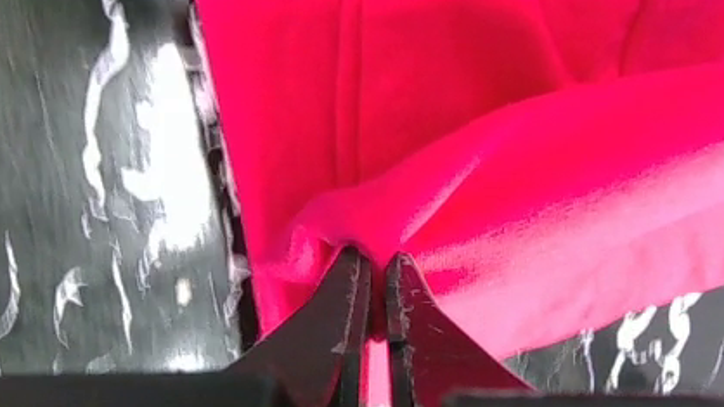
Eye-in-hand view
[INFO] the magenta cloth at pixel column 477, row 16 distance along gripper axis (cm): 10.2
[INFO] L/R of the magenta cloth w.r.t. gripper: right
